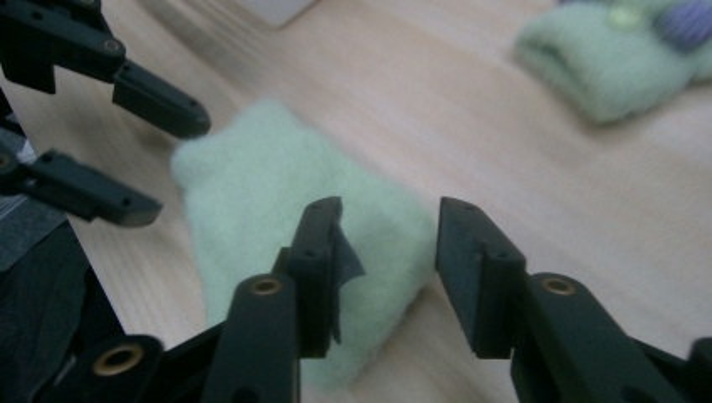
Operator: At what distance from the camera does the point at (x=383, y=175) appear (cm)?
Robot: 15.2
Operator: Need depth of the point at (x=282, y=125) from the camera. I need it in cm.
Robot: 14.6
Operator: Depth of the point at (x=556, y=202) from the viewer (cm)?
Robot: 13.2
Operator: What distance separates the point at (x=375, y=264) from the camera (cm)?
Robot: 10.0
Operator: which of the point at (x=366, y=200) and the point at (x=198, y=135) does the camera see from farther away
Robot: point at (x=198, y=135)
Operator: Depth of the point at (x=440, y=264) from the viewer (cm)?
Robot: 9.8
